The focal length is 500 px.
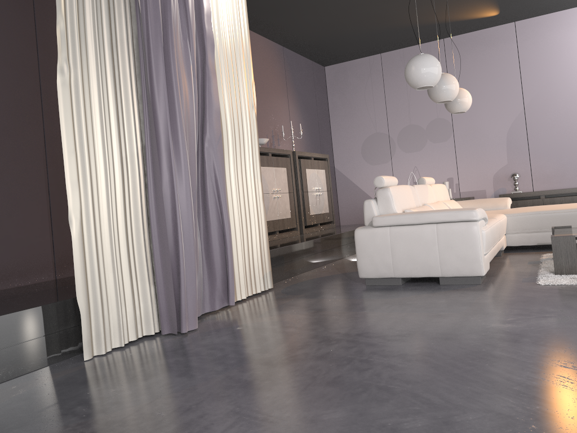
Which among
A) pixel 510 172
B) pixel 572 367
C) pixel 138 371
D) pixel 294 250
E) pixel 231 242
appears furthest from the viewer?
pixel 510 172

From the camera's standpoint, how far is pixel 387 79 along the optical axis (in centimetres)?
807

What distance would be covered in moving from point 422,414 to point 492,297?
1.74 metres

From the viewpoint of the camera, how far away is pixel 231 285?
3301 millimetres

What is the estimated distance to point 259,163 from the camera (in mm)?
4139

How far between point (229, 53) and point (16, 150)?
1.69 metres

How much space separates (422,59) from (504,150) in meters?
3.78

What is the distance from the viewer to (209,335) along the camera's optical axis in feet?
9.08

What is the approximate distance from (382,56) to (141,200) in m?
6.11

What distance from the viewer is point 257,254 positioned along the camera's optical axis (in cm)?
400

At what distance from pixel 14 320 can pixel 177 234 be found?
920 millimetres

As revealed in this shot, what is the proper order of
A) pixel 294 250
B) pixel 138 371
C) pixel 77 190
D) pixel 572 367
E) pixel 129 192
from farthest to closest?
pixel 294 250, pixel 129 192, pixel 77 190, pixel 138 371, pixel 572 367

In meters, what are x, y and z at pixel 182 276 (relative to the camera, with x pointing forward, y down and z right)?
(2.87, 0.49, -0.61)

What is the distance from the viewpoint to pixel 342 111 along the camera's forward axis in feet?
27.7

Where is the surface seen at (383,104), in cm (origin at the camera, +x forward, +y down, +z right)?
(810, -142, 154)

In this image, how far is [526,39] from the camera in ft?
23.3

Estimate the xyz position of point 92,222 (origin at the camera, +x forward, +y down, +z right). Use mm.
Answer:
(2585, 158, -1014)

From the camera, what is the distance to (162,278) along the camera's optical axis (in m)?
2.85

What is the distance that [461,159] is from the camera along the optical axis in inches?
297

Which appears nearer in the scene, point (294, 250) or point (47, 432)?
point (47, 432)

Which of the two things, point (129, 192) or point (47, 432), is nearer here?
point (47, 432)

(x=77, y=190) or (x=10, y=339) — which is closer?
(x=10, y=339)

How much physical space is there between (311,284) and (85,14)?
2632 millimetres
